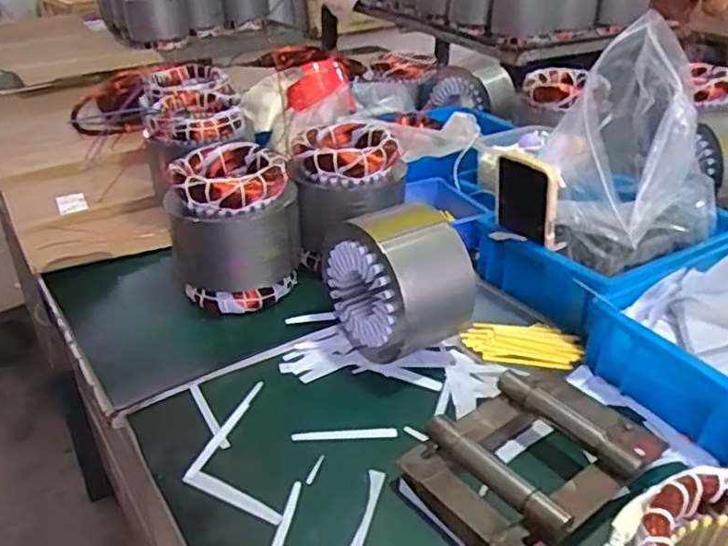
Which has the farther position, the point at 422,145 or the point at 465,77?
the point at 465,77

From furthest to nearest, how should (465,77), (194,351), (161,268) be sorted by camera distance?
(465,77) → (161,268) → (194,351)

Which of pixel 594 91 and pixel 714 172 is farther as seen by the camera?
pixel 714 172

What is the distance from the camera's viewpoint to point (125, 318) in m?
0.759

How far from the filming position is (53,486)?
1.514 metres

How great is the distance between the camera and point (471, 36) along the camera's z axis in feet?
6.285

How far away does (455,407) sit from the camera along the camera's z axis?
0.650m

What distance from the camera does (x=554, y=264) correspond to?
0.728m

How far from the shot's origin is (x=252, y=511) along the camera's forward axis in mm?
532

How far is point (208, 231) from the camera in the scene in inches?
27.12

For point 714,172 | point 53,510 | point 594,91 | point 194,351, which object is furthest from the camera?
point 53,510

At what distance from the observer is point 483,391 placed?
65.9 centimetres

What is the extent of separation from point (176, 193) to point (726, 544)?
588 mm

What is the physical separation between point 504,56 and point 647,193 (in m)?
1.180

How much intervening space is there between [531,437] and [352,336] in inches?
8.45

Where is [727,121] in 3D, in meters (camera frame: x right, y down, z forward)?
(0.531, -0.222, 0.972)

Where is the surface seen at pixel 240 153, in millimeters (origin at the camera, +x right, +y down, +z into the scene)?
(-149, -144, 766)

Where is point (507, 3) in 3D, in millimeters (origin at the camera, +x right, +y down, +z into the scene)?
(395, -743, 1793)

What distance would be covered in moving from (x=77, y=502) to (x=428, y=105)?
1.207 metres

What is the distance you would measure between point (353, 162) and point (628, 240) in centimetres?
31.1

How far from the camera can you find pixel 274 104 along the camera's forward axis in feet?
3.536

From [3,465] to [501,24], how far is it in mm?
1775

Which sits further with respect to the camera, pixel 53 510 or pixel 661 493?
pixel 53 510
